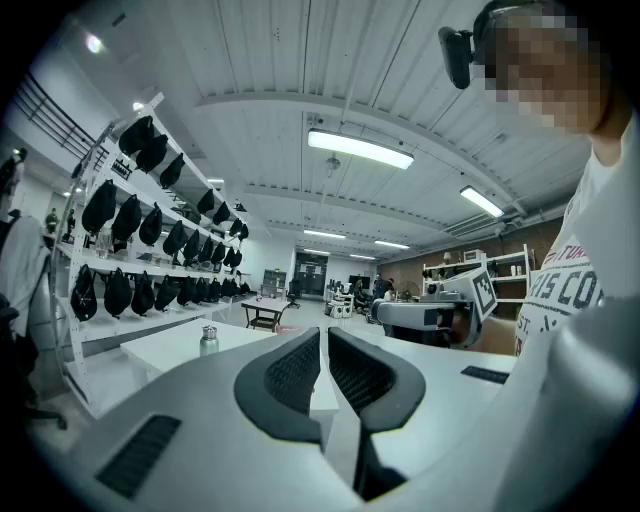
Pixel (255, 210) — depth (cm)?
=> around 374.2 centimeters
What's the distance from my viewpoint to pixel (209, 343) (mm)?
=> around 404 millimeters
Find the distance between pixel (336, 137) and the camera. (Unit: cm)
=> around 125.9 centimeters
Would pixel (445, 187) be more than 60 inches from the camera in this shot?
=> yep
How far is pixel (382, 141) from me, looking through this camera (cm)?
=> around 151.1 centimeters
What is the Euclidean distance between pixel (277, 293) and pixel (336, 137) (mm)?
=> around 4575 millimeters
